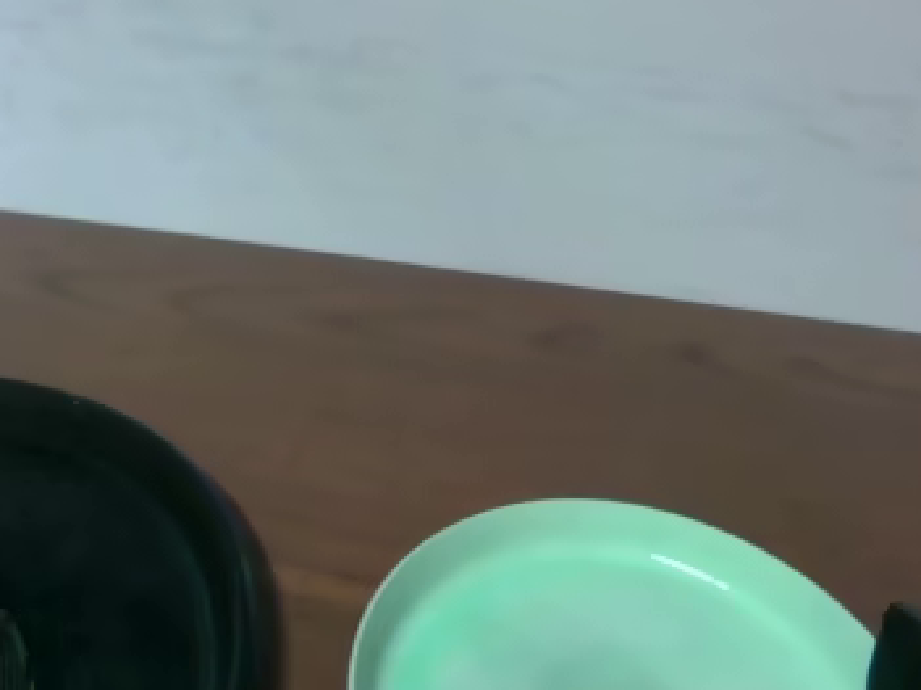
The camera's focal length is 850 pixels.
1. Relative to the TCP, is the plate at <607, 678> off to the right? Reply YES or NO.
YES
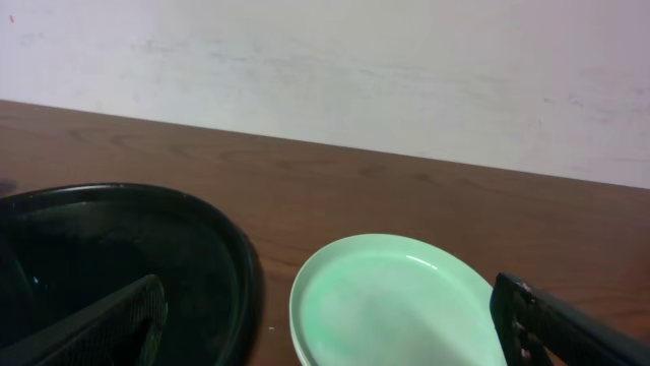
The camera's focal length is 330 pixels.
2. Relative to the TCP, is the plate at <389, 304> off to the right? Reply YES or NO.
YES
